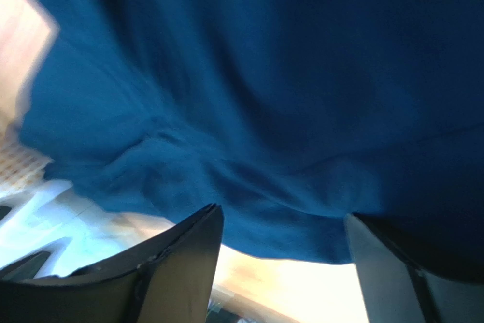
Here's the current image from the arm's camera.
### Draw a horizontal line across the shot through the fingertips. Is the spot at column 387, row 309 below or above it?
below

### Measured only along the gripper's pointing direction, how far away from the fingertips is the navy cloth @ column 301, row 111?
approximately 0.012 meters

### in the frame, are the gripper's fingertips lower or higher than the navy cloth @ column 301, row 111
lower

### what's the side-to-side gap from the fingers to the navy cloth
0.006 meters to the right

